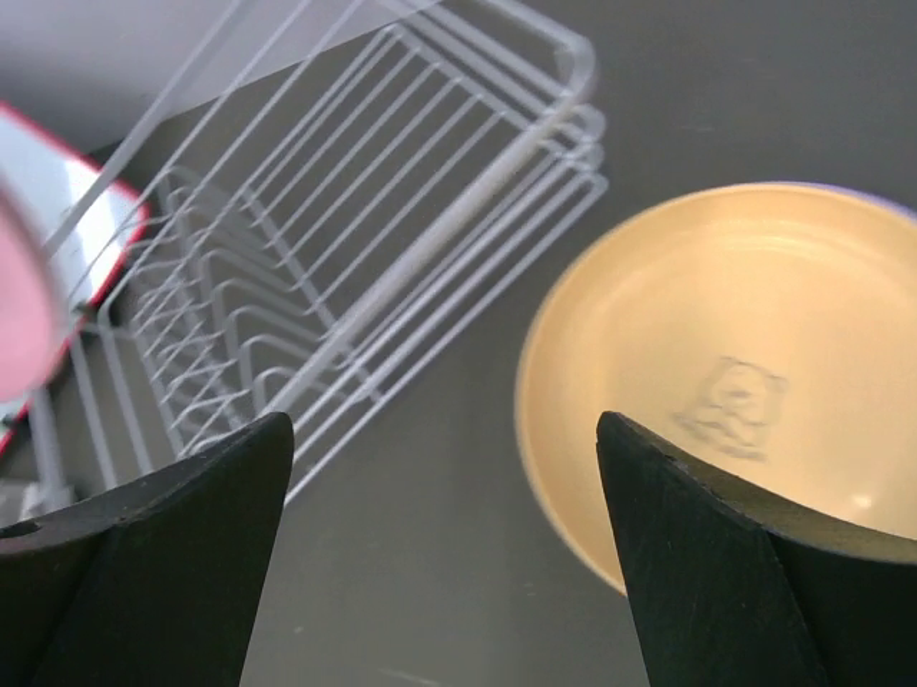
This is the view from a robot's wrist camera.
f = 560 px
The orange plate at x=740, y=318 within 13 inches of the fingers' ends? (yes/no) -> yes
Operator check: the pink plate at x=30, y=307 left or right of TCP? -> left
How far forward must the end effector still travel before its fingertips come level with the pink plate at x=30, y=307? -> 8.1 centimetres
